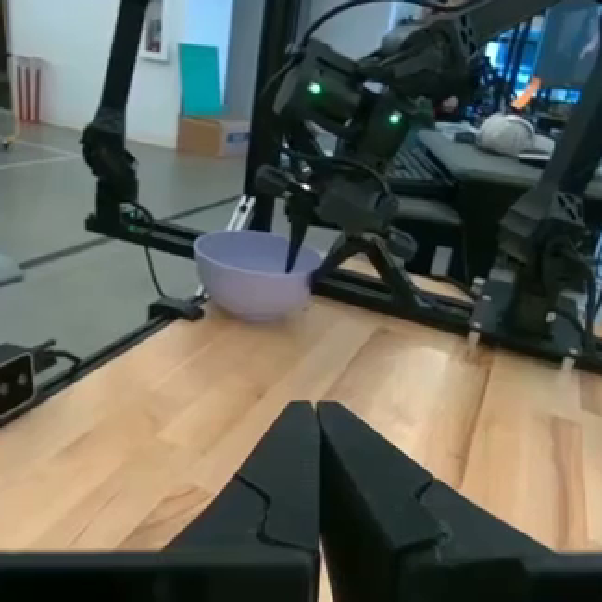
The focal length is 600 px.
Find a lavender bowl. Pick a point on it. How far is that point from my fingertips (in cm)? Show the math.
Where the fingertips would meet: at (324, 425), depth ≈ 10.9 cm
Lavender bowl: at (260, 291), depth ≈ 65.3 cm
Ahead = object depth - fingertip depth = 65.3 - 10.9 = 54.4 cm
Right of the fingertips ≈ -1.7 cm
Down from the fingertips ≈ -5.3 cm
Distance = √(ahead² + right² + down²) = √(54.4² + (-1.7)² + (-5.3)²) = 54.7 cm
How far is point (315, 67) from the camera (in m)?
0.553
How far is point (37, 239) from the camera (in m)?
3.212
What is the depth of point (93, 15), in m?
4.925
